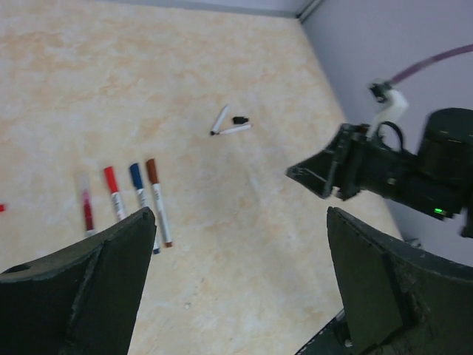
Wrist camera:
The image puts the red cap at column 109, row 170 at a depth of 41.8 cm.
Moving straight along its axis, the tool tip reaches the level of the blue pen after 19.5 cm.
